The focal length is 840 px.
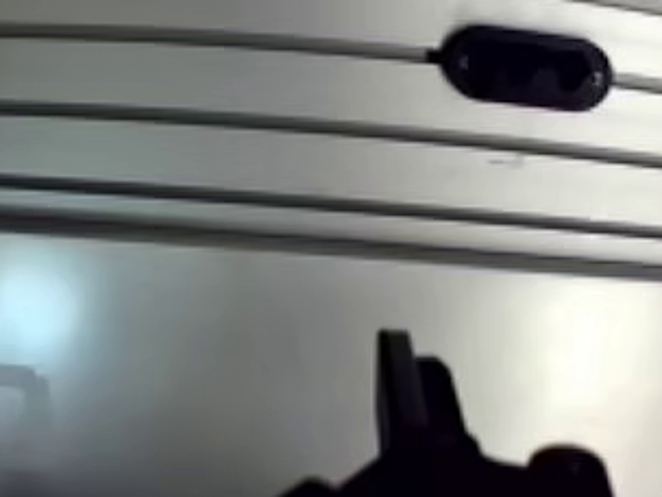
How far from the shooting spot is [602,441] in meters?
0.595

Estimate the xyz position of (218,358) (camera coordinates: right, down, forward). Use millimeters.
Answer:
(-76, 75, 562)

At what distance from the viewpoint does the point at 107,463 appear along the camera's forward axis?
60.0 cm

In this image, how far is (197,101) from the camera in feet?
1.633

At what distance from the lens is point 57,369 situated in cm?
56.4

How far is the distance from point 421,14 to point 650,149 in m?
0.174

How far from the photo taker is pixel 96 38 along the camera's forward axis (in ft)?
1.584

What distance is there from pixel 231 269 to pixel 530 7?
0.248m

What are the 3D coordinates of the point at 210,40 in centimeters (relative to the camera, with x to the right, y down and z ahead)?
(-7.2, -12.5, 48.8)

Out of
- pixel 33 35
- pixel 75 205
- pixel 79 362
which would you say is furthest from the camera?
pixel 79 362

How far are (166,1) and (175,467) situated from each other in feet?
1.099

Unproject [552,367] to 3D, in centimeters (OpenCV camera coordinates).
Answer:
(15.5, 8.3, 56.8)

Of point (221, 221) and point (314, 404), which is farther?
point (314, 404)

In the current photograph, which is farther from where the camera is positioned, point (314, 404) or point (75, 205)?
point (314, 404)

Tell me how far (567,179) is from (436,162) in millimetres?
87

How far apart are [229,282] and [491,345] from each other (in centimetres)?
18.1

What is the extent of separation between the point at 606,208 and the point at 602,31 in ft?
0.386

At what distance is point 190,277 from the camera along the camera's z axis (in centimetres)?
53.5

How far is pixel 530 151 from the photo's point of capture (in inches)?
20.31

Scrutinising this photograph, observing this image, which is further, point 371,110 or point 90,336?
point 90,336

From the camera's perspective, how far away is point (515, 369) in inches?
22.43

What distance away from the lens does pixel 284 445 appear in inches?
23.37

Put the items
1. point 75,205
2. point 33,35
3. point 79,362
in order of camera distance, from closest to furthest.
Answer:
point 33,35 → point 75,205 → point 79,362
